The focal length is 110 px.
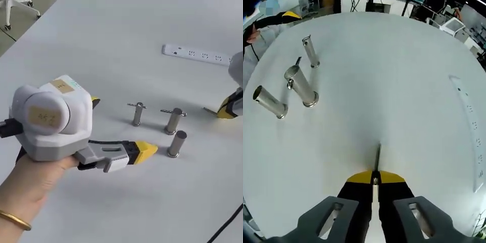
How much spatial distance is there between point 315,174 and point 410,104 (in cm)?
16.6

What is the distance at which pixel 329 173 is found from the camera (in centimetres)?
11.6

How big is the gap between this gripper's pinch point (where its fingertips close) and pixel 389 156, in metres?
0.029

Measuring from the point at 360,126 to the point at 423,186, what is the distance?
12.4 centimetres

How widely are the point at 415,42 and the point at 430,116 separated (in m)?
0.229

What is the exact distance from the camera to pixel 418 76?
0.171m

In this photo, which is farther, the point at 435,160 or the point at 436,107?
the point at 436,107

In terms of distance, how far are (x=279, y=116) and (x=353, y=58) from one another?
0.162 metres

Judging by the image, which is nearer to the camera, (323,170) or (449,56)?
(323,170)

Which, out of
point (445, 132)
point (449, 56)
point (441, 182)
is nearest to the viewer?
point (441, 182)

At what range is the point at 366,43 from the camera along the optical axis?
193mm

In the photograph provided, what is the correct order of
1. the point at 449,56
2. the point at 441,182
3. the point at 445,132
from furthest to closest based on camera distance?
1. the point at 449,56
2. the point at 445,132
3. the point at 441,182

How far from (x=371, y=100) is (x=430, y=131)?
100mm

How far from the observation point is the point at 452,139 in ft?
0.450

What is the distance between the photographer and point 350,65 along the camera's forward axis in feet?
0.550

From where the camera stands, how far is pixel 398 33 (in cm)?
22.7

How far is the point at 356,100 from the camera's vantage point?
0.147 m

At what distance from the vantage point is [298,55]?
0.583 feet

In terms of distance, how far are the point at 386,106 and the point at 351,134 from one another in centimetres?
6.1

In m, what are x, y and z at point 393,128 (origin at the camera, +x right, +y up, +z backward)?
(0.038, -0.010, -0.138)

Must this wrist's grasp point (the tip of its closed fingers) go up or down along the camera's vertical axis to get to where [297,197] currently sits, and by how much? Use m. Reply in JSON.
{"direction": "down", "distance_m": 0.041}

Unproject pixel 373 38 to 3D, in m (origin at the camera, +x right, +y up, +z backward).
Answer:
(0.020, 0.201, -0.203)

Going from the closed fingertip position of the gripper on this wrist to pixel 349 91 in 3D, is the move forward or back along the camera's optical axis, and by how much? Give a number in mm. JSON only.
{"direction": "forward", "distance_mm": 27}

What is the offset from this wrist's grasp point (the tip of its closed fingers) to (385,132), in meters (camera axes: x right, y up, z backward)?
(0.017, 0.050, -0.012)

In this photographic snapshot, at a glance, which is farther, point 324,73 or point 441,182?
point 324,73

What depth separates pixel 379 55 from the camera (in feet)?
0.591

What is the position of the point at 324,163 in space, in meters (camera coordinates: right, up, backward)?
(-0.050, -0.052, -0.119)
